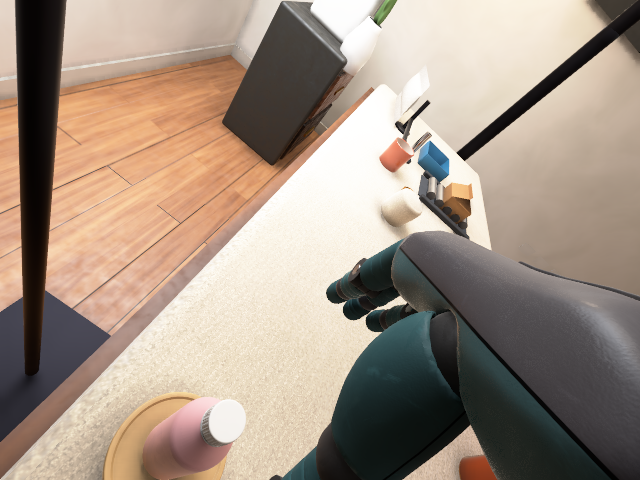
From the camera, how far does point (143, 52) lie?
1.756 meters

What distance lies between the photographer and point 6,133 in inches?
47.32

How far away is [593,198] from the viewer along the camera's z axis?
7.649 ft

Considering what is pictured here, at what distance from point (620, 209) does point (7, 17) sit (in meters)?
3.533

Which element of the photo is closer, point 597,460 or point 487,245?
point 597,460

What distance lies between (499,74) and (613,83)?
0.645m

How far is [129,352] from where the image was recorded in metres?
0.404

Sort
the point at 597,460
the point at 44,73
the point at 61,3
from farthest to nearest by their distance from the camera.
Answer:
1. the point at 44,73
2. the point at 61,3
3. the point at 597,460

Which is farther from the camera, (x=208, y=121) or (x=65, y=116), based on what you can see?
(x=208, y=121)

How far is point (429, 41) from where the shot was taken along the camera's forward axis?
6.958 ft

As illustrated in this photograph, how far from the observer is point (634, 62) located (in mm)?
1865

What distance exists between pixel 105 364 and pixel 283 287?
285 millimetres

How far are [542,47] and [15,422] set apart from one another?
9.639 ft

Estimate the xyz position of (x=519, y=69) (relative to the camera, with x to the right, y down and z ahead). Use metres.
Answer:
(1.291, -1.103, 2.052)

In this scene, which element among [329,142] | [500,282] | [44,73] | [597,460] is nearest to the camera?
[597,460]

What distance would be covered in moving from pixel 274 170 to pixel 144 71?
3.033 feet

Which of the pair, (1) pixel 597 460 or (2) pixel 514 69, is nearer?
(1) pixel 597 460

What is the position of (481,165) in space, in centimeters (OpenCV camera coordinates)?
(124.8, -57.6, 245.1)

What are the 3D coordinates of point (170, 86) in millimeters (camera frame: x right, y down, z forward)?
(-902, -926, 1914)

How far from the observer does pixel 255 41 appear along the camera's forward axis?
2.472 metres

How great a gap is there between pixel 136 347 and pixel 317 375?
27.5cm

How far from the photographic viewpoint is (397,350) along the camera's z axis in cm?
7.9

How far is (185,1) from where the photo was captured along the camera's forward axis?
1750mm
